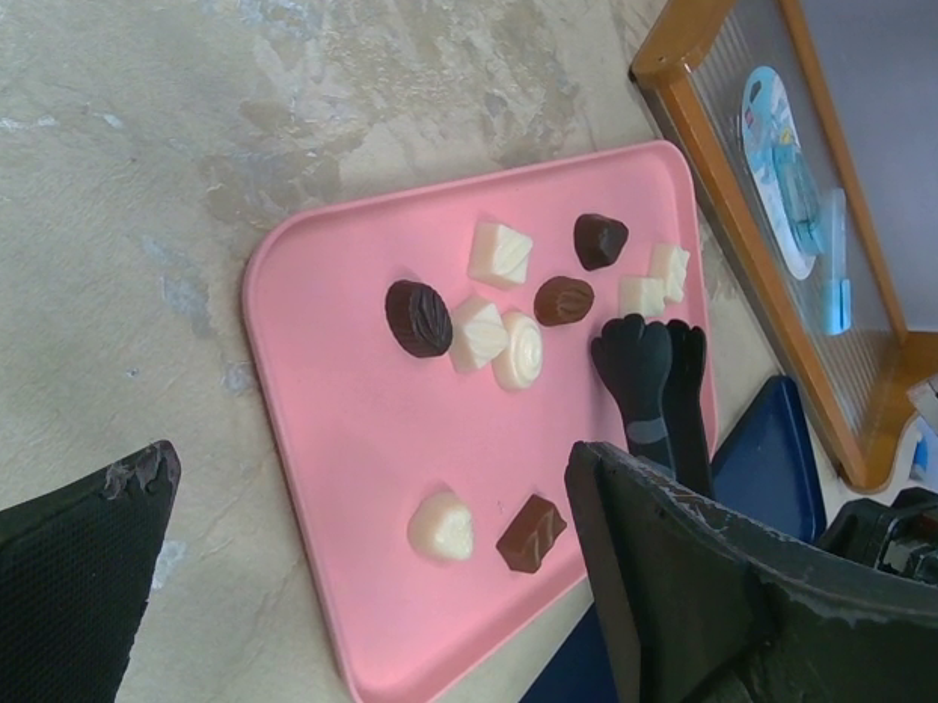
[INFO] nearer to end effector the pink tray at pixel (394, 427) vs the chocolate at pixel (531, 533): The pink tray
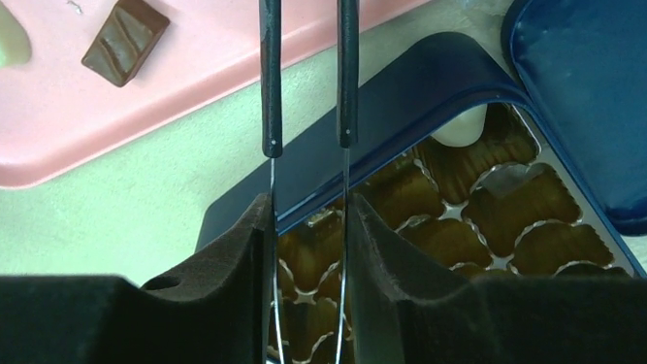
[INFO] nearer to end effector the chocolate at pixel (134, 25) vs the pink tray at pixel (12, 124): The chocolate
